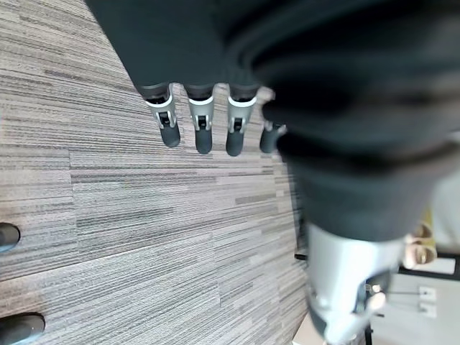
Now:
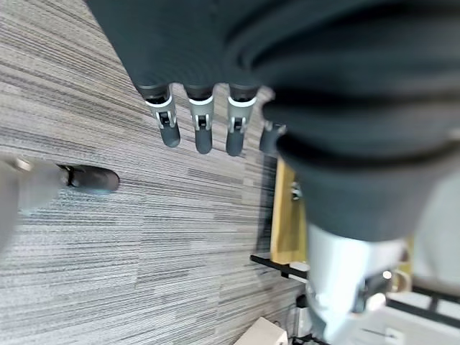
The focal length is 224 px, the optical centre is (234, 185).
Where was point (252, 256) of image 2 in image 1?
[296, 255]
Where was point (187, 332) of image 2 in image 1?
[263, 331]
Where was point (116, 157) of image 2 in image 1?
[186, 209]
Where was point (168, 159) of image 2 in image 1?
[220, 197]
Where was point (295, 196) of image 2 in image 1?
hidden
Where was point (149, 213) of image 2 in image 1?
[216, 245]
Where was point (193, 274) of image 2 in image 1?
[257, 284]
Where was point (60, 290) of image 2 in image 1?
[175, 322]
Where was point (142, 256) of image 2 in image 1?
[220, 281]
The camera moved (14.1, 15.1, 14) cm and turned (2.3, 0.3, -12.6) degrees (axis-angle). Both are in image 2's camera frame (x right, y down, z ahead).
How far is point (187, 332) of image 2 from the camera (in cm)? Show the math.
Same point in image 1: (263, 331)
Lens distortion: small
Corrected for the turn = (263, 331) rotated by (-2.3, -0.3, 12.6) degrees = (228, 347)
Disparity in x = 228 - 187 = 41 px
Pixels from centre = 228 - 234 = -6 px
Depth = (focal length * move right - pixels from centre * move ahead) / disparity = (224 * 14.1 - (-6) * 14) / 41 = (3158.4 - (-84)) / 41 = 3242.4 / 41 = 79.1 cm
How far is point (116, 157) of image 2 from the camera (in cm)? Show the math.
Same point in image 1: (186, 209)
Lens distortion: small
Corrected for the turn = (186, 209) rotated by (-2.3, -0.3, 12.6) degrees = (179, 207)
Disparity in x = 179 - 116 = 63 px
Pixels from centre = 179 - 234 = -55 px
Depth = (focal length * move right - pixels from centre * move ahead) / disparity = (224 * 14.1 - (-55) * 14) / 63 = (3158.4 - (-770)) / 63 = 3928.4 / 63 = 62.4 cm
